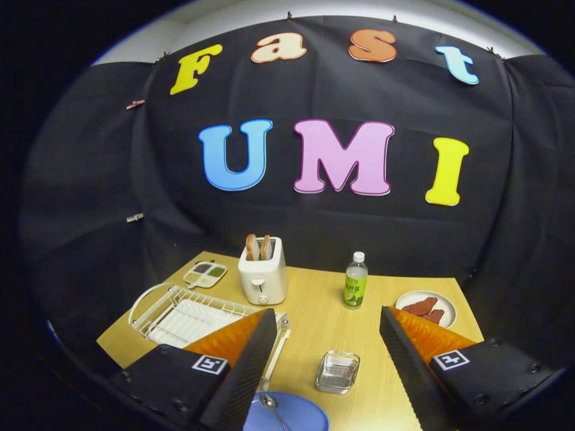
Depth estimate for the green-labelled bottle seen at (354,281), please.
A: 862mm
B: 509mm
B

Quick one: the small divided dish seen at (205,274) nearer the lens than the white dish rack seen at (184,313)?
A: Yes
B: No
B

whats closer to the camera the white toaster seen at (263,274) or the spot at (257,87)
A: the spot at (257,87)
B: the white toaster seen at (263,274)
B

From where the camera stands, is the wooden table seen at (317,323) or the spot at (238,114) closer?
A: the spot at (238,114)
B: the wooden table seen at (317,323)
B

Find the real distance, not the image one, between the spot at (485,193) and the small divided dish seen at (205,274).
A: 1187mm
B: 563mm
A

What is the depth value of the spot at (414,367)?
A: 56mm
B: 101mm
A

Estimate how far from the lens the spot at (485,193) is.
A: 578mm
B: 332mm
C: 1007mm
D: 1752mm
A

